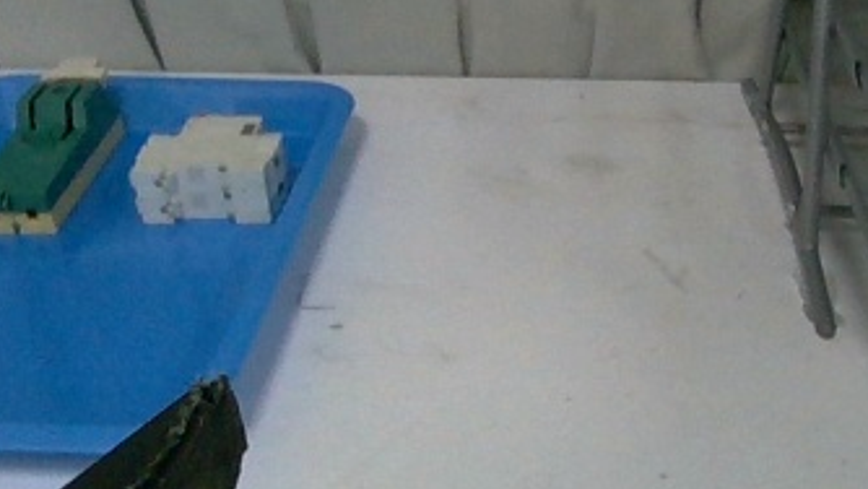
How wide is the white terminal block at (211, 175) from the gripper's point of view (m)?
~0.083 meters
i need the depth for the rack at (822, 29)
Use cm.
~48.4 centimeters
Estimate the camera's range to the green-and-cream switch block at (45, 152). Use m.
~0.591 meters
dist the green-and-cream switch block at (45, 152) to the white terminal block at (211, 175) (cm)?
~10.8 centimeters
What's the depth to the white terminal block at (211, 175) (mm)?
~566 millimeters
